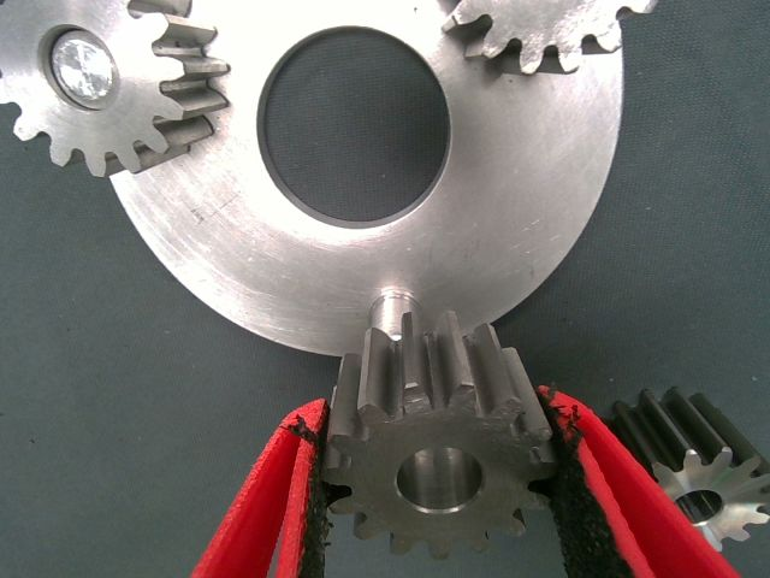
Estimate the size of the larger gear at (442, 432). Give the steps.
Actual size ≈ 4.5 cm
Endpoints: (432, 554), (453, 314)
Size in the image = √((453 - 432)² + (554 - 314)²) = 241 px
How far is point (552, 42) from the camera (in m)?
0.085
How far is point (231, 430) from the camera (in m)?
0.174
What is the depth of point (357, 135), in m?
0.127
